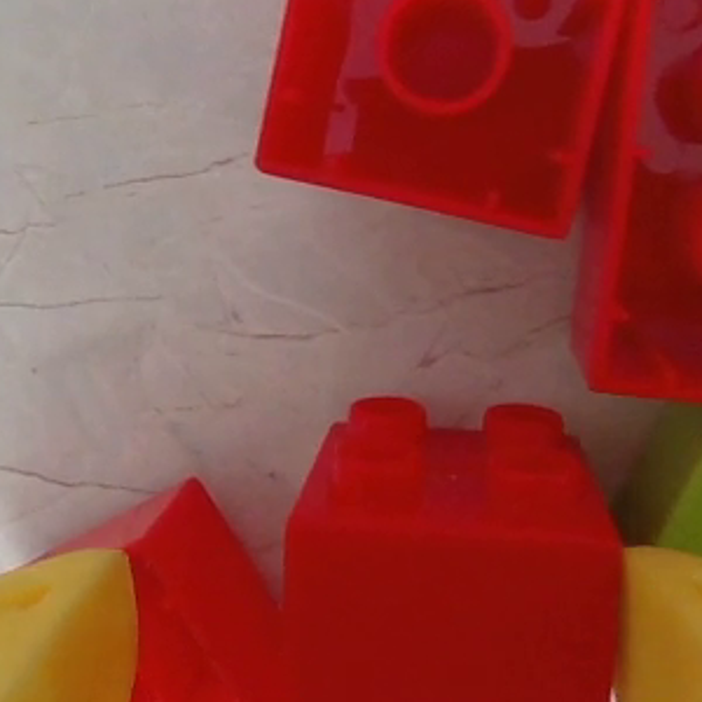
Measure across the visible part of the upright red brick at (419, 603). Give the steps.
True span ≈ 3.1 cm
Edges: (281, 603), (618, 603)
Span in the image = 618 − 281 = 337 px
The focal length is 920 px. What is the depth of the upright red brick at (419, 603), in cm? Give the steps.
Depth = focal length × true span ÷ span in the image = 920 × 3.1 ÷ 337 = 8.5 cm
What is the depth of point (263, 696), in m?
0.10
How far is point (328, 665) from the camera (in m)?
0.09
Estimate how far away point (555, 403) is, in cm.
11.5
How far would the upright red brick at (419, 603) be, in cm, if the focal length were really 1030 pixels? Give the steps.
Depth = focal length × true span ÷ span in the image = 1030 × 3.1 ÷ 337 = 9.5 cm
